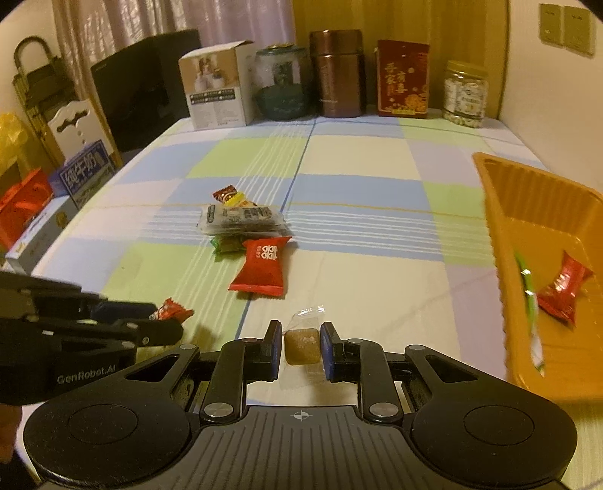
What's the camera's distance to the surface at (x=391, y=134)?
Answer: about 0.459 m
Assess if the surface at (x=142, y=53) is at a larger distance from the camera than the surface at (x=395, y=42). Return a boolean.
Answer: true
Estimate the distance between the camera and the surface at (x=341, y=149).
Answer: about 0.429 m
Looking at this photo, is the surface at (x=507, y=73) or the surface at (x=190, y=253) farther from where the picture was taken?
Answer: the surface at (x=507, y=73)
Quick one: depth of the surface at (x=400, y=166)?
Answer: about 0.378 m
